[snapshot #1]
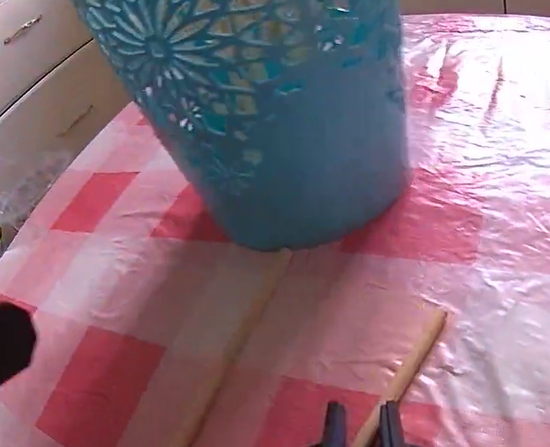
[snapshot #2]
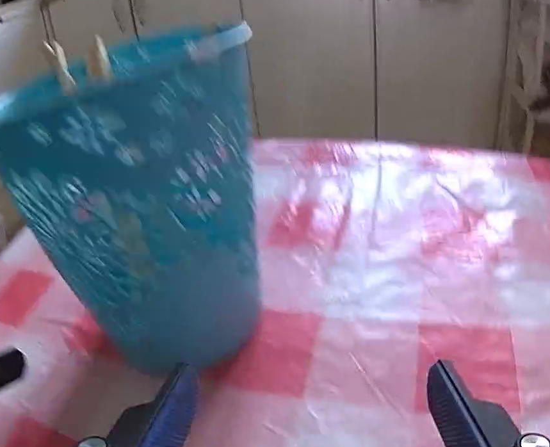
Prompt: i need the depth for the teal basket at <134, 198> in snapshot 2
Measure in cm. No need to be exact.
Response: about 14 cm

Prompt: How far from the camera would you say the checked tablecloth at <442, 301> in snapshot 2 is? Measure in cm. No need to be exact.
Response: about 23 cm

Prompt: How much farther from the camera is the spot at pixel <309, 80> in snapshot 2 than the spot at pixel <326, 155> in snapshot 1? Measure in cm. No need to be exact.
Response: 96 cm

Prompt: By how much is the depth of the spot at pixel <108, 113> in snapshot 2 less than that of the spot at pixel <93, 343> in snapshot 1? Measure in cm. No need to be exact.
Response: 7 cm

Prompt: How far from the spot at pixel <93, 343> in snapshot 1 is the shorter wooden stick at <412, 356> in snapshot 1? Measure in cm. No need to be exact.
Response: about 14 cm

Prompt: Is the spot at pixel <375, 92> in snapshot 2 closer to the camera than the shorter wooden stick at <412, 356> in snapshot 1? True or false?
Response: false

